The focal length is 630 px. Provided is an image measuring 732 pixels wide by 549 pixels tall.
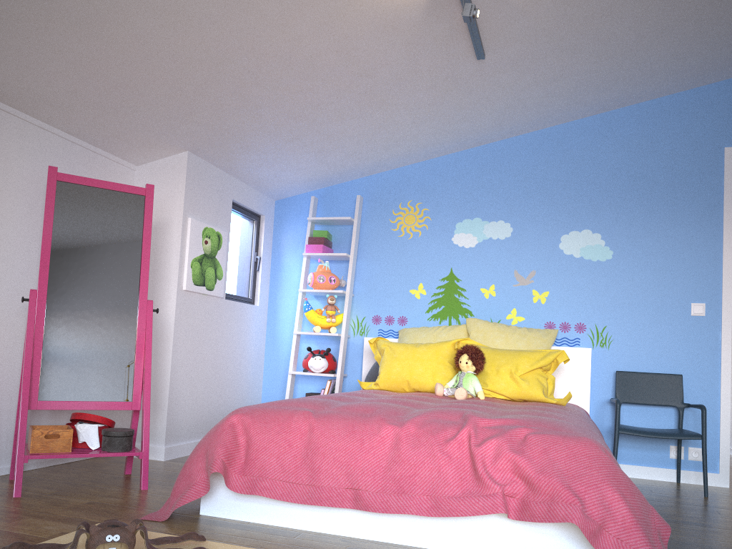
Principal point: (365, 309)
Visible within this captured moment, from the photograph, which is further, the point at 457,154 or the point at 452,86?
the point at 457,154

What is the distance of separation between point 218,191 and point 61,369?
1.68 m

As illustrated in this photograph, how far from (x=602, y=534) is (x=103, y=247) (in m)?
2.51

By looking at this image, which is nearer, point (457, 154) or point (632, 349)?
point (632, 349)

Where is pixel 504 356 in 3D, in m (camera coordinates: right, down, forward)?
(0.80, 0.27, 3.68)

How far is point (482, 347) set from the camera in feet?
12.5

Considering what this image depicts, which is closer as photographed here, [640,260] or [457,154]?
[640,260]

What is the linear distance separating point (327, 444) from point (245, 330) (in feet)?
7.61

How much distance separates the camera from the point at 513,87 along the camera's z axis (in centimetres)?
369

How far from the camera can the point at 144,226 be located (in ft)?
10.5

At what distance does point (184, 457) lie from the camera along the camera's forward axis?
384 cm

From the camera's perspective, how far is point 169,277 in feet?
12.4

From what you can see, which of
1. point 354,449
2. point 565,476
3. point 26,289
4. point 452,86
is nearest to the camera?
point 565,476

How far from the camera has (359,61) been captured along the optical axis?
313 cm

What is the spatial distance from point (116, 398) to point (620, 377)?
2.99m

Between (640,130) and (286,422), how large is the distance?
10.4 ft

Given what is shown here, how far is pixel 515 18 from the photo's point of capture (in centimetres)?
297

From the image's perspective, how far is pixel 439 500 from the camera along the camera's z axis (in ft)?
7.15

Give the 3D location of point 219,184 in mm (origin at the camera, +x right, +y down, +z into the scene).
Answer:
(-966, -824, 4163)

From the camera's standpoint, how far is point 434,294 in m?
4.52

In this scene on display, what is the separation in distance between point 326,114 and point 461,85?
781 millimetres

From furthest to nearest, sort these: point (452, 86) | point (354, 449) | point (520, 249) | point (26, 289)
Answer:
point (520, 249), point (452, 86), point (26, 289), point (354, 449)

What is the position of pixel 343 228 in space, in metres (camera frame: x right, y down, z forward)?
(-0.17, -0.61, 4.77)
